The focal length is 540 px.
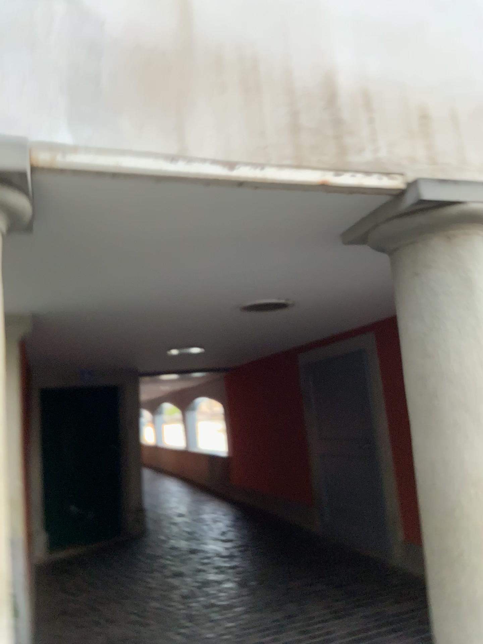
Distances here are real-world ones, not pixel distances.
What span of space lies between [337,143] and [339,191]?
0.15 m

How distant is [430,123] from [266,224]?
669mm

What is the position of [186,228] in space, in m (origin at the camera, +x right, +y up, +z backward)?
(-0.20, 0.32, -2.04)

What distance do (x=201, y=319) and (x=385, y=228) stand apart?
2265mm

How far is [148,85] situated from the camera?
5.10 feet

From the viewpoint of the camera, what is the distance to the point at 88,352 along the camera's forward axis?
16.3ft

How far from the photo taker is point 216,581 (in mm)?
4496

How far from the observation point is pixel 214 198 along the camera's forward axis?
5.82 feet

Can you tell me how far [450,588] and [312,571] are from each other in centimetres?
317

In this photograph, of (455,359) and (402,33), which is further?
(402,33)

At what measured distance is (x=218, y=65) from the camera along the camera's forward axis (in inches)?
64.9

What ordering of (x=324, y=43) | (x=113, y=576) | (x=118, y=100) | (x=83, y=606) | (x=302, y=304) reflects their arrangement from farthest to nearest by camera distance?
(x=113, y=576) → (x=83, y=606) → (x=302, y=304) → (x=324, y=43) → (x=118, y=100)

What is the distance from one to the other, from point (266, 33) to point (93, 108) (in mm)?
646

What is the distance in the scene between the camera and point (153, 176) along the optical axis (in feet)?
5.17

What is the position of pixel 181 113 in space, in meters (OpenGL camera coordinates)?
(-0.17, 0.58, -1.57)

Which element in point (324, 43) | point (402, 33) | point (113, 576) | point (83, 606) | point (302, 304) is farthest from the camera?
point (113, 576)

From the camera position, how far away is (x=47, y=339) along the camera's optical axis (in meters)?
4.20

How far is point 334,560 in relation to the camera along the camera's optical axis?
4.86 m

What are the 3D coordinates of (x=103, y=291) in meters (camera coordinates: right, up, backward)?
(-0.75, 0.13, -2.94)

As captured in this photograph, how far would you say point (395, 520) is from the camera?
4730mm

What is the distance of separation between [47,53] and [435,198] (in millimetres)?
1262

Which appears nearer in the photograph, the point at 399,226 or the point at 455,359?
the point at 455,359
